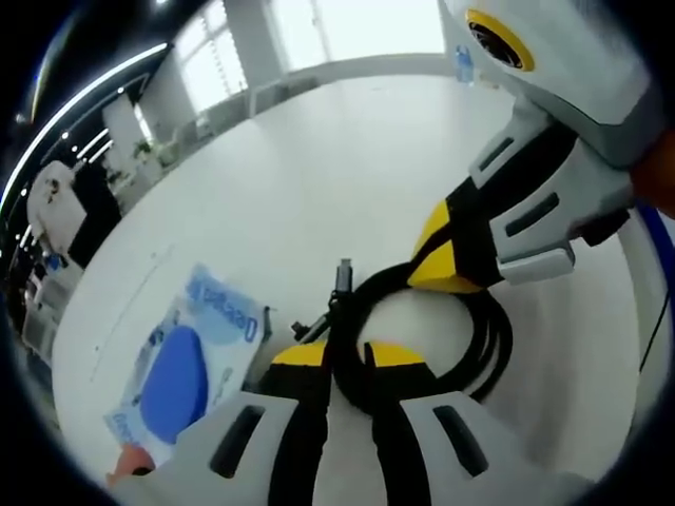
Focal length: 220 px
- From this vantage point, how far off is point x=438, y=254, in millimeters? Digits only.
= 108
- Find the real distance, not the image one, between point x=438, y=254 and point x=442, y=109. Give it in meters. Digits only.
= 0.49
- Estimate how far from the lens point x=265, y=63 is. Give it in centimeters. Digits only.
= 181
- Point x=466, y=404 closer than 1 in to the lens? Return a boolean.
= False
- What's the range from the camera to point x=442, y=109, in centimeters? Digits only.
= 42
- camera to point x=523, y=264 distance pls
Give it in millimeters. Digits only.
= 62
